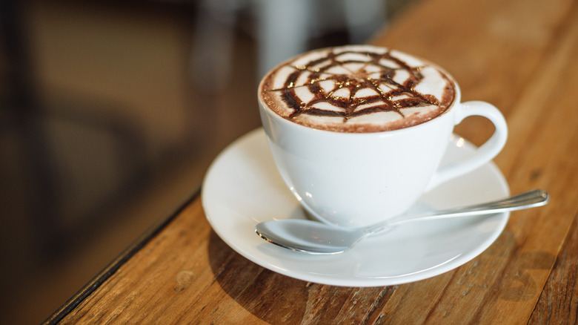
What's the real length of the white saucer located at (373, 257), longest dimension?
0.146m.
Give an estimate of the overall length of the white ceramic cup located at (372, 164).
0.106m.
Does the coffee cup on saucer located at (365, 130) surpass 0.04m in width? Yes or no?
Yes.
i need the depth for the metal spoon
0.339m.
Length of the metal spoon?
0.141m.
